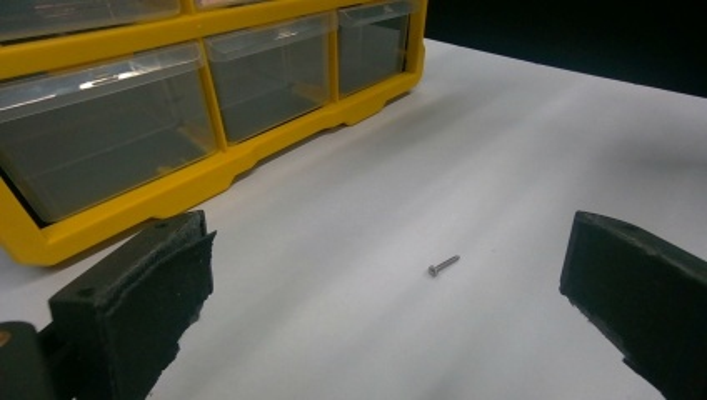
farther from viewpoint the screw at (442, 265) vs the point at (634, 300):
the screw at (442, 265)
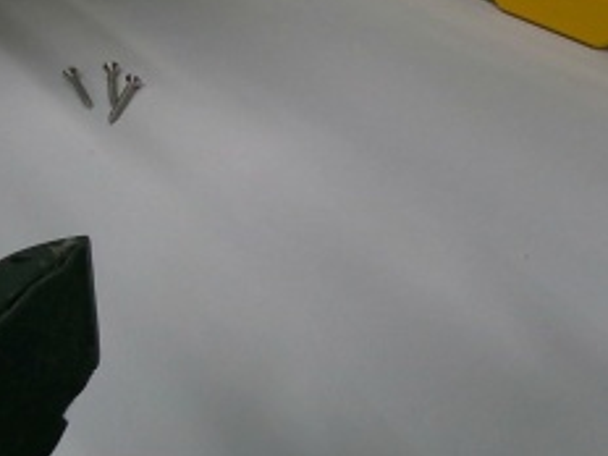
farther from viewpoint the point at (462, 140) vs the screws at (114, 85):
the screws at (114, 85)
